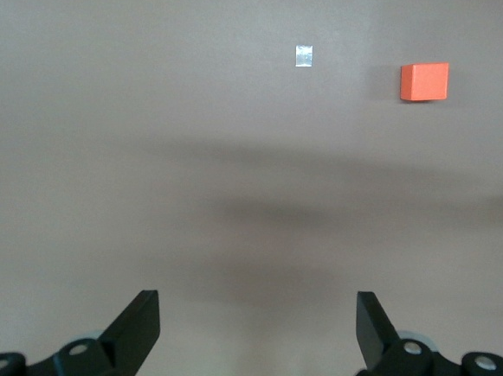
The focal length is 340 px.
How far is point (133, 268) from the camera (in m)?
0.592
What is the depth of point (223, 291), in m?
0.602
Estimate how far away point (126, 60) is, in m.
0.501
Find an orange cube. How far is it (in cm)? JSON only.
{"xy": [424, 81], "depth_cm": 46.2}
